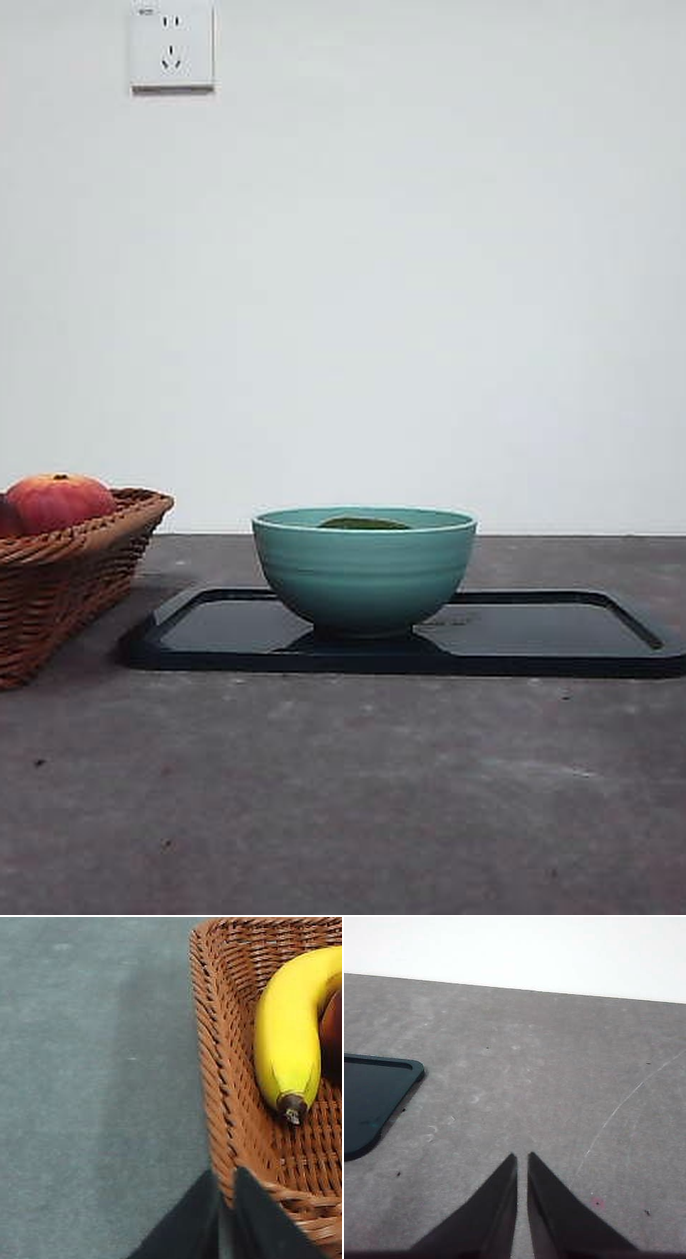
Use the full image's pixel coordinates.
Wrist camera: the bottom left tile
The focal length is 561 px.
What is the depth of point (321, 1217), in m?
0.20
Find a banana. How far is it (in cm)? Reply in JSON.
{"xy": [293, 1031], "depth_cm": 31.8}
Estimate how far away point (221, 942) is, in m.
0.42
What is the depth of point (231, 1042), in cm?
30.1
